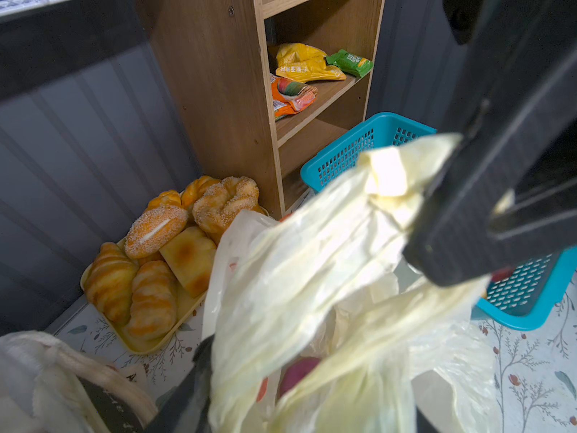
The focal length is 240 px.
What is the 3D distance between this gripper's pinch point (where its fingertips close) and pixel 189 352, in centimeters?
32.8

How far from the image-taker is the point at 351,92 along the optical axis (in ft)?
1.851

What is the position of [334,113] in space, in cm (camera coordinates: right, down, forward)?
(11.7, -24.6, 62.5)

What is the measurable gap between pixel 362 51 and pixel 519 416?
0.586 metres

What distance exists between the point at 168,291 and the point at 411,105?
0.648 metres

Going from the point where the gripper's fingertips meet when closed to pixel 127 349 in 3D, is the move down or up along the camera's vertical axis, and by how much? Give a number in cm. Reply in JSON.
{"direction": "down", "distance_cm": 13.0}

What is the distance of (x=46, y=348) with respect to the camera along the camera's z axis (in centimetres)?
15.1

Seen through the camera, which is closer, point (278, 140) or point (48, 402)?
point (48, 402)

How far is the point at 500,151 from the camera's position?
0.146ft

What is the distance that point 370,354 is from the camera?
6.3 centimetres

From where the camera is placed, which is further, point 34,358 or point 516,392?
point 516,392

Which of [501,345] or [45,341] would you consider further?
[501,345]

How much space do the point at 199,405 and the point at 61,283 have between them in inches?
19.88

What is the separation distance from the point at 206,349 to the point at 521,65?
0.348ft

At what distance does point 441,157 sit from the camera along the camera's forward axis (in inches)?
1.99

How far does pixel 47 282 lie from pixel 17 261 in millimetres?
59

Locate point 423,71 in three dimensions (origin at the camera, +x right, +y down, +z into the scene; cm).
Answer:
(30.0, -29.9, 54.1)

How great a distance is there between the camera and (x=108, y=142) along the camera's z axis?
15.83 inches

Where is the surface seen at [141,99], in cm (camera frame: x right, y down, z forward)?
(-25.8, -19.2, 42.3)

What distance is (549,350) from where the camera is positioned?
0.326m

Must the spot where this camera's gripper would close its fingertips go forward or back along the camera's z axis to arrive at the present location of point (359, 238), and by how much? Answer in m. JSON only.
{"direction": "back", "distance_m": 0.039}

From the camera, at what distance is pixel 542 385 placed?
305 mm

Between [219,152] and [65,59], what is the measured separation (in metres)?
0.239

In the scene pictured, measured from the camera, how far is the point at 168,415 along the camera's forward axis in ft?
0.202

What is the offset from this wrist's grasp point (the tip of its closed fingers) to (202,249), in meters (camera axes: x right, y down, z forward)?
(-0.140, 0.000, 0.306)

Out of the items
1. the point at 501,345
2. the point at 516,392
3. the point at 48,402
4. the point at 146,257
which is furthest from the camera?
the point at 146,257

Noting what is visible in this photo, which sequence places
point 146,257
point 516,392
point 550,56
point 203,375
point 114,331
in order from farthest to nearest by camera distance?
point 146,257 > point 114,331 > point 516,392 > point 203,375 > point 550,56
